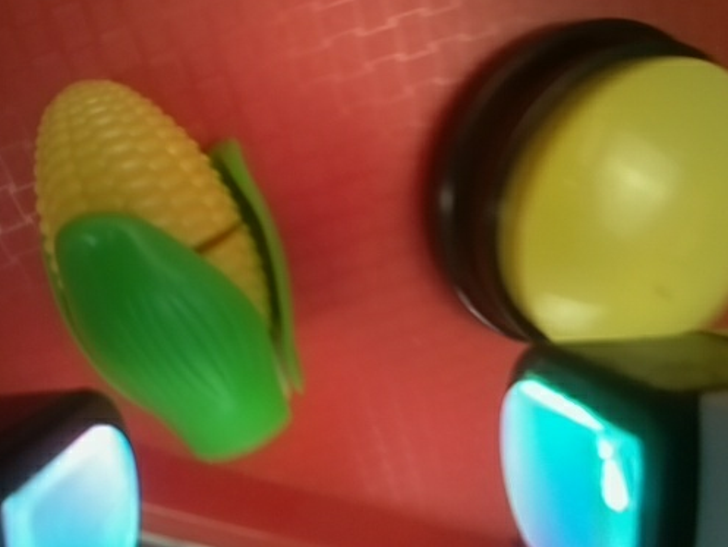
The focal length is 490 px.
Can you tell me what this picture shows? A toy corn cob with green husks and a round yellow dome on a black base sit on a red textured surface, with two gripper fingers at the bottom of the view.
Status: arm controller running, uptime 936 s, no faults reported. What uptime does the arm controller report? 936 s
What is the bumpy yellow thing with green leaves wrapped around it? A toy corn cob
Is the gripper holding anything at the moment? No, the gripper doesn't appear to be holding anything.
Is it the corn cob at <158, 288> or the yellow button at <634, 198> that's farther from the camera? yellow button
